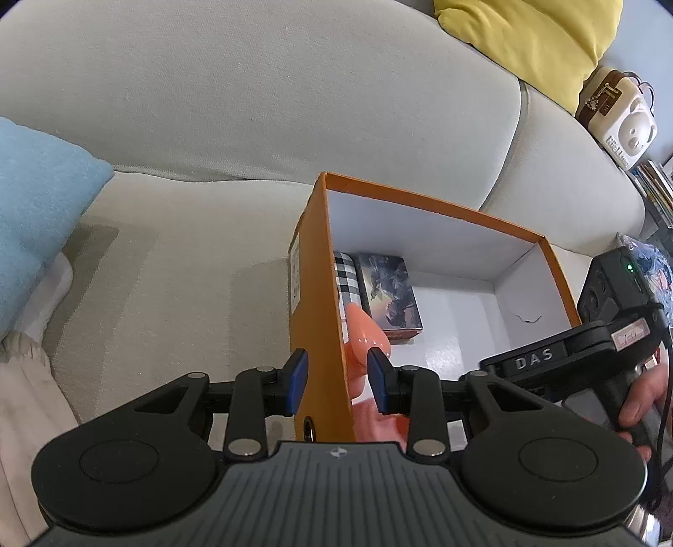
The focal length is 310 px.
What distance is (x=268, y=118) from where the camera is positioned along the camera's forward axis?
0.326 metres

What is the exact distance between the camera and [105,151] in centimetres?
28.2

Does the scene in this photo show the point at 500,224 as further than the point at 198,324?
Yes

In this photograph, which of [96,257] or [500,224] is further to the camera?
[500,224]

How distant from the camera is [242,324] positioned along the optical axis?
0.853 feet

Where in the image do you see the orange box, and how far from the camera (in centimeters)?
(321, 319), 18.4 centimeters

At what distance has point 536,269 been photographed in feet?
1.064

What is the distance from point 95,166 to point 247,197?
18.2 cm

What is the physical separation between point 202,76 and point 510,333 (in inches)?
18.71

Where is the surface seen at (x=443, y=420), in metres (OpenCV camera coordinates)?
(0.026, 0.033, 0.070)

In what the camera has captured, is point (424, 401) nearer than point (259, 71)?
Yes

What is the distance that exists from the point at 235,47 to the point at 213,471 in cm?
36.8

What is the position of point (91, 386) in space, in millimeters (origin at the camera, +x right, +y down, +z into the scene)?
(-190, 79, 182)

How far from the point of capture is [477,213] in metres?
0.275

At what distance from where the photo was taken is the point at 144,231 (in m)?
0.270

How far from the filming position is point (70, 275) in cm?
21.5

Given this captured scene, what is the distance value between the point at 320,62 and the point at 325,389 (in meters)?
0.335

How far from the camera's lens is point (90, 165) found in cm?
18.1
